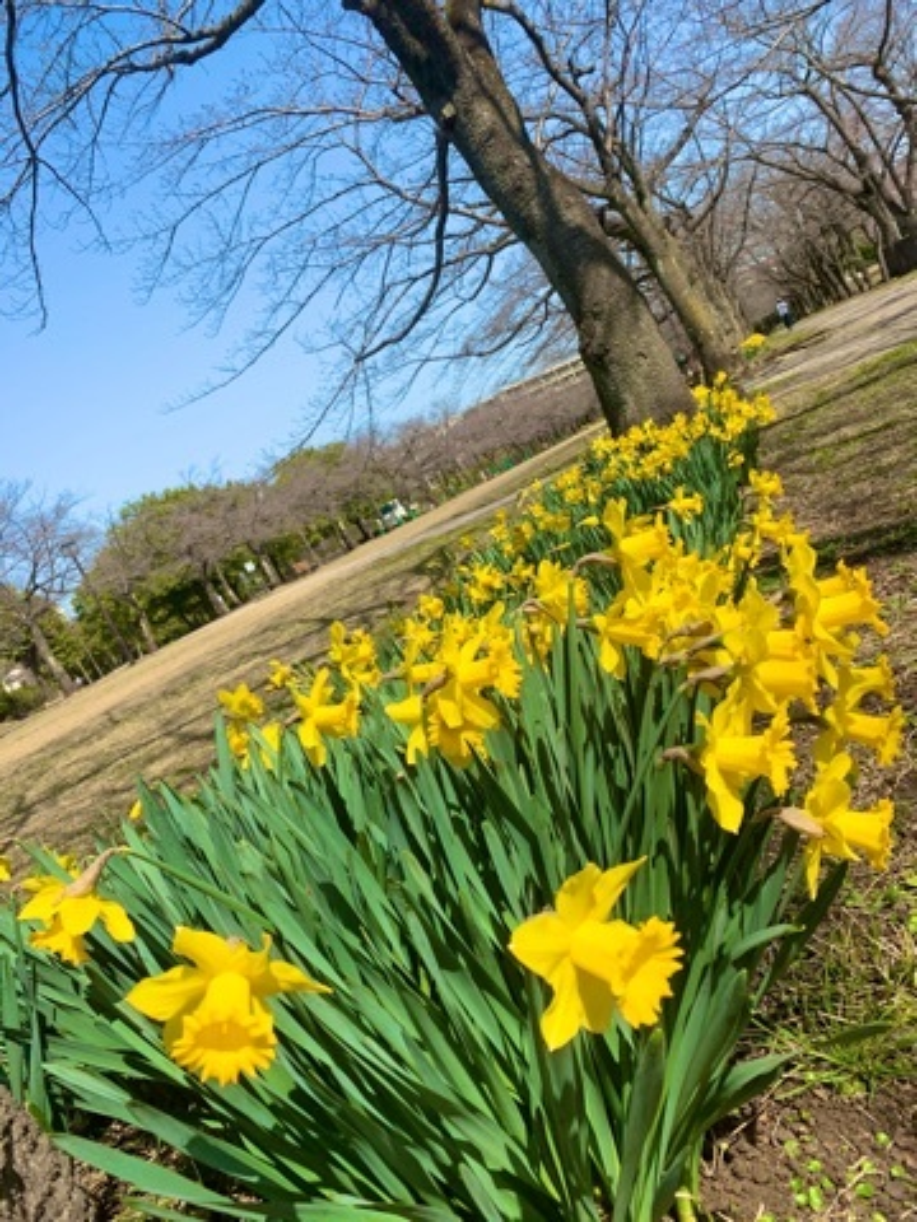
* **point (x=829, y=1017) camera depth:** 65.1 cm
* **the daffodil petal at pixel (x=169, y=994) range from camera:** 54.1 cm
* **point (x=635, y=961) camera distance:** 54.0 cm
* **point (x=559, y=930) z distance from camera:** 54.2 cm
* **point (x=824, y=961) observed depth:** 67.1 cm
